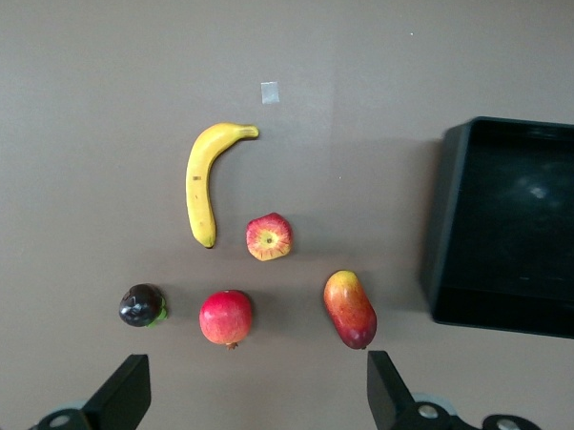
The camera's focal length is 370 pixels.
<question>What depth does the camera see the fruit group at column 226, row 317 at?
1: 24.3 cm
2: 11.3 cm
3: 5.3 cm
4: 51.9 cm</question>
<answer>4</answer>
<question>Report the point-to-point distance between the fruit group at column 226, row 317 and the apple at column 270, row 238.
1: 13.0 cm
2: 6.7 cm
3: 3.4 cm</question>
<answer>1</answer>
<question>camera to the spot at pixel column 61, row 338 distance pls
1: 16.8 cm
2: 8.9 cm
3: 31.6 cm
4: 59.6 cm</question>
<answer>4</answer>
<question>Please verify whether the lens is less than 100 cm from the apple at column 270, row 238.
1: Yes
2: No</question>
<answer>1</answer>
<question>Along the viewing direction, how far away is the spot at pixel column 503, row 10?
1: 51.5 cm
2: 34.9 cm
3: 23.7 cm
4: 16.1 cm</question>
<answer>1</answer>
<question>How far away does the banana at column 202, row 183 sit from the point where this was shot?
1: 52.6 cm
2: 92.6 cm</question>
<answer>1</answer>
